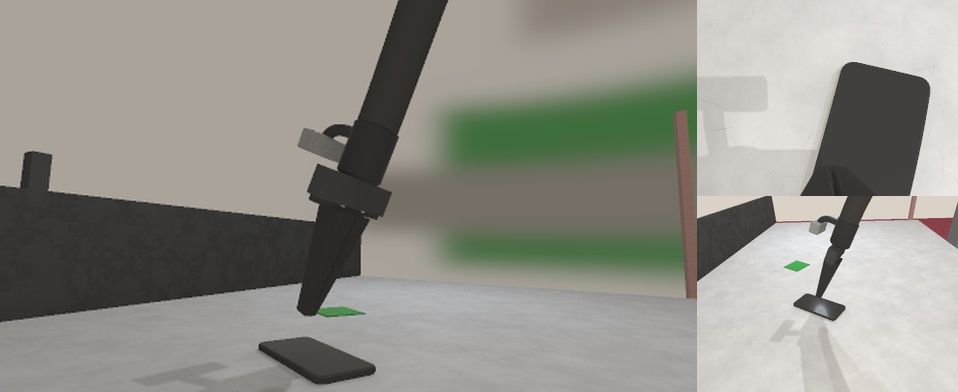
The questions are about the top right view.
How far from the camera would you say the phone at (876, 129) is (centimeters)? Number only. 23
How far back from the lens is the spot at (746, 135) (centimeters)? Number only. 24
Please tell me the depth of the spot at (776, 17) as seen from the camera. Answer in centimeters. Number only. 27
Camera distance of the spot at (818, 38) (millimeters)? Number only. 261
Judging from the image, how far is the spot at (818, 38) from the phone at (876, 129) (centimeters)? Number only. 10
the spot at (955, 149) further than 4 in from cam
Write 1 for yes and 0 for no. 1
